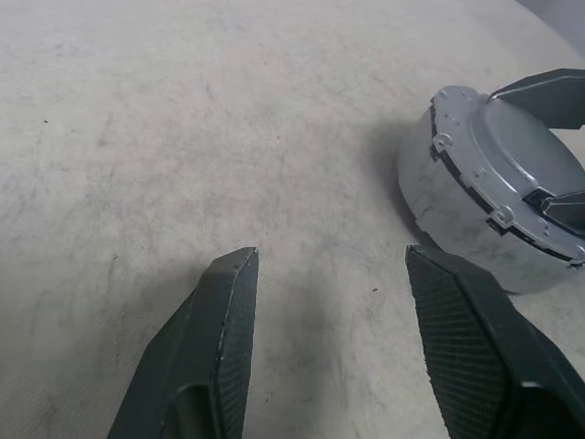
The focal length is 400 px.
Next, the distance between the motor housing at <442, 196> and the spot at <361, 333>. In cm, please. Just about 5.8 cm.
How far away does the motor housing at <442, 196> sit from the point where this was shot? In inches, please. 5.6 in or so.
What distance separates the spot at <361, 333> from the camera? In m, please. 0.120 m or so.
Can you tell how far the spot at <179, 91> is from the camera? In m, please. That's 0.157 m.
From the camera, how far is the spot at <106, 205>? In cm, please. About 11.4 cm from the camera.
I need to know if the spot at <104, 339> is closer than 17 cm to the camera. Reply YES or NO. YES.
